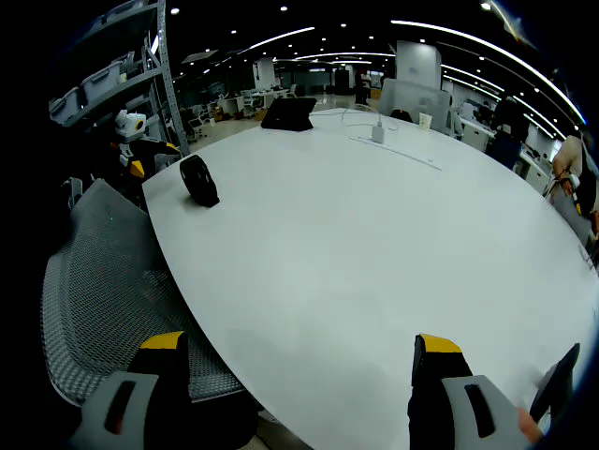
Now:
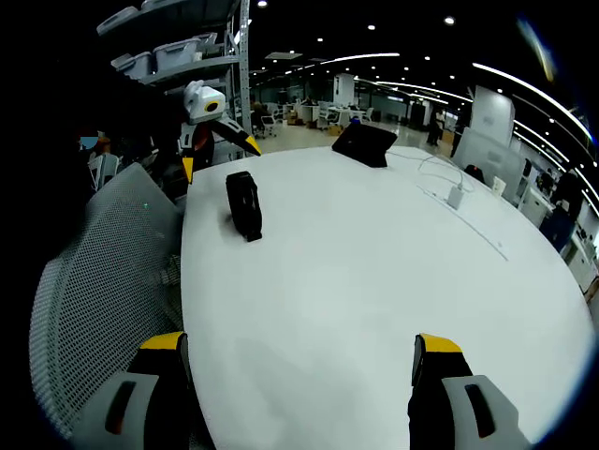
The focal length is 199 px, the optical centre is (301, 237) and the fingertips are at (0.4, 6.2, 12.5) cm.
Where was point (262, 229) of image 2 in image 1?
[219, 195]
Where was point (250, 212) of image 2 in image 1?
[205, 185]
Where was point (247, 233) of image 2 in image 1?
[206, 203]
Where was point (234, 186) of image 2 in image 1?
[188, 166]
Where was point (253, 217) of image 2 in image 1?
[208, 188]
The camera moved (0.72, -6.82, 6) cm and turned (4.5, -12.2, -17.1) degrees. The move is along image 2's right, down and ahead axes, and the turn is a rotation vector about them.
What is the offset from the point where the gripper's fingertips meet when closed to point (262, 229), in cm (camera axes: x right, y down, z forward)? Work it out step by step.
Same point in image 1: (219, 195)
Lens distortion: too large to triangulate
Estimated depth ~ 31.5 cm
Right of the camera = (x - centre x) * depth / focal length = (262 - 301) * 31.5 / 199 = -6.2 cm
Down from the camera = (y - centre y) * depth / focal length = (229 - 237) * 31.5 / 199 = -1.3 cm
From the fingertips = (right, down, depth) - fingertips = (-6.2, -1.3, 31.5) - (0.4, 6.2, 12.5) = (-6.6, -7.5, 19.0) cm
Between the fingers? no
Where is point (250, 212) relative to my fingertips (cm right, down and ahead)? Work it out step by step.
Same point in image 1: (205, 185)
Lens distortion: too large to triangulate
Estimated depth ~ 29.1 cm
Right of the camera ~ -7.7 cm
Down from the camera ~ -3.8 cm
From the fingertips = (right, down, depth) - fingertips = (-7.7, -3.8, 29.1) - (0.4, 6.2, 12.5) = (-8.1, -10.0, 16.6) cm
Between the fingers? no
